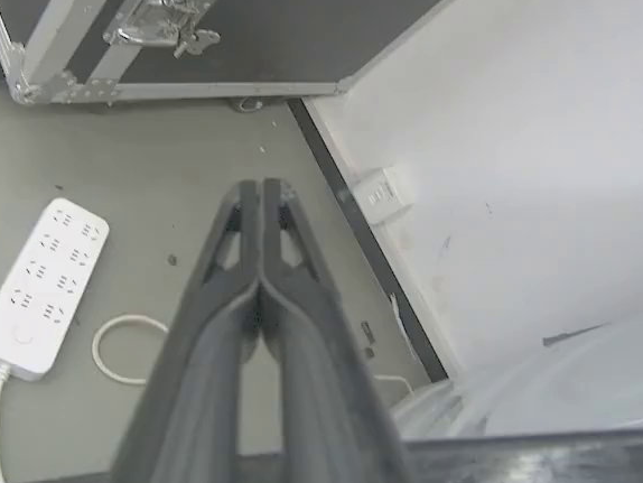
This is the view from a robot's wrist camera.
Question: Is the white power strip too big across to fit between gripper fingers set to 0.07 meters?
A. Yes
B. No
Answer: A

Question: Should the white power strip be slid right or left to be centred horizontally, assuming the camera doesn't move?
A. left
B. right
Answer: B

